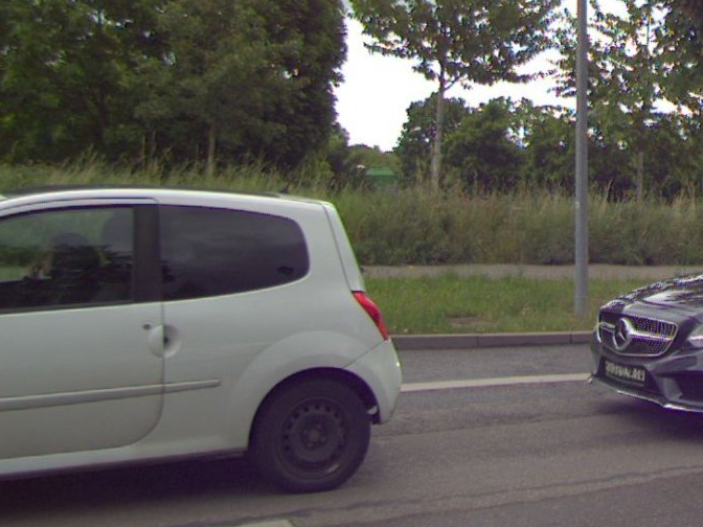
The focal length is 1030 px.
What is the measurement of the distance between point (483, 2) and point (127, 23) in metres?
12.6

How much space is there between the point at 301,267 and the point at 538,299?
6.99m

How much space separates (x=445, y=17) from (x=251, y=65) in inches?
161

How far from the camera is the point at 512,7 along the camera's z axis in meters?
17.8

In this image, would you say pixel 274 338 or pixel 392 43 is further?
pixel 392 43

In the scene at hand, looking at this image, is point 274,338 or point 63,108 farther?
point 63,108

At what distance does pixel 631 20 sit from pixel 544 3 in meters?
4.67

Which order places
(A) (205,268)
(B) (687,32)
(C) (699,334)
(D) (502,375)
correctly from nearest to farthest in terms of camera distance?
(A) (205,268), (C) (699,334), (D) (502,375), (B) (687,32)

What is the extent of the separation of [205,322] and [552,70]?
19.7 metres

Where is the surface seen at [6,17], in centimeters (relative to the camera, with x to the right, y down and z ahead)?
(-657, -471, 2227)

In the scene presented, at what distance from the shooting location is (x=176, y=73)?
18937 millimetres

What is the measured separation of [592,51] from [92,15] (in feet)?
35.9

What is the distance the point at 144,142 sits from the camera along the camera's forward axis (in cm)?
2396

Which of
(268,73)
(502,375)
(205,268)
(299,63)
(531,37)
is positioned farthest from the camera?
(299,63)

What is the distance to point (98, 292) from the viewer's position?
16.7 feet

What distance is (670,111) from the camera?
2348cm

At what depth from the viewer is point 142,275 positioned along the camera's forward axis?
5211mm

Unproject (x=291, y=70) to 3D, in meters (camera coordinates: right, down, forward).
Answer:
(-1.27, -4.20, 24.03)

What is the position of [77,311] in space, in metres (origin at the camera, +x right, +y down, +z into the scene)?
(-1.17, 0.20, 5.05)

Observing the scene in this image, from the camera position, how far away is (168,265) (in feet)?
17.3

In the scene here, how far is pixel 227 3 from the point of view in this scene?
68.0 feet

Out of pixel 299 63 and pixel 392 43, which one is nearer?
pixel 392 43

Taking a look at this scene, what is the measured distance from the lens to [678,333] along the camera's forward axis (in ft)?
21.0
